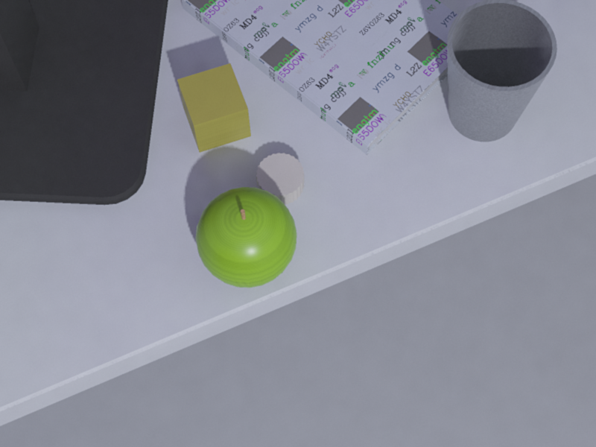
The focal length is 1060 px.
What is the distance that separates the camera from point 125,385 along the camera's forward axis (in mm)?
1355

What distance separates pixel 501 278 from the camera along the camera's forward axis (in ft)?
4.62

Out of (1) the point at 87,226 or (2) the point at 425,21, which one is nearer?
(1) the point at 87,226

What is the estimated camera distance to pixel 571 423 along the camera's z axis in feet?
4.36

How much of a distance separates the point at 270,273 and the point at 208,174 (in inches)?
4.14

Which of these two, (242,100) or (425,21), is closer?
(242,100)

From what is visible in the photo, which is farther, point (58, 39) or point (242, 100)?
point (58, 39)

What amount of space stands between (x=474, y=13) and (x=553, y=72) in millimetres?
105

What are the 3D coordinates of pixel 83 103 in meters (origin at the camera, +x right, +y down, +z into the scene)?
(-0.152, -0.085, 0.747)

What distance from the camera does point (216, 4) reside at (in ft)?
2.54

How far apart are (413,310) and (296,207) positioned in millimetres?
698

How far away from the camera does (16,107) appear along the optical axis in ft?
2.45

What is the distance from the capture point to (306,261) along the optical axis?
2.316 ft

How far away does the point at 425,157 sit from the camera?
73.7 centimetres

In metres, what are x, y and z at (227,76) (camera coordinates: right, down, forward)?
(-0.048, -0.100, 0.721)

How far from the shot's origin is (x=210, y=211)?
0.66m

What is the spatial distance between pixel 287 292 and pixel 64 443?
72.3 centimetres
